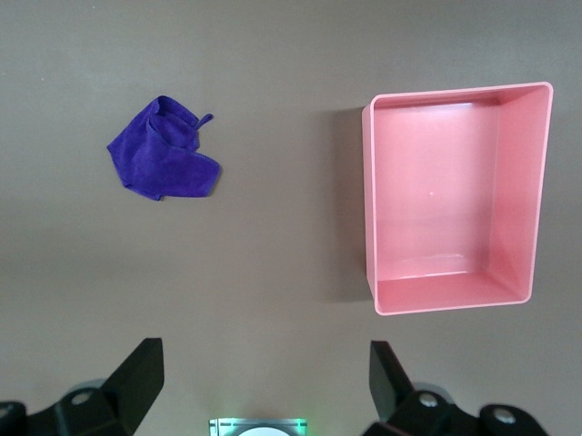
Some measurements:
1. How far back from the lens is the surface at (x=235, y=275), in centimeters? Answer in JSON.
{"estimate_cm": 62.4}
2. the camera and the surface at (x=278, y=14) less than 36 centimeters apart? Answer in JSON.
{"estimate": false}
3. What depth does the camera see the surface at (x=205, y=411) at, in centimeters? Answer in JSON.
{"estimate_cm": 69.6}
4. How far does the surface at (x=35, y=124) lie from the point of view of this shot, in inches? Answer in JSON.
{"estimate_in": 21.8}
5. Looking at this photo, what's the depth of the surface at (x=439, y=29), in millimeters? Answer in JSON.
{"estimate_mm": 529}
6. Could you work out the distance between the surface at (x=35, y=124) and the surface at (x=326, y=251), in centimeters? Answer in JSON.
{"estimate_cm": 51.6}
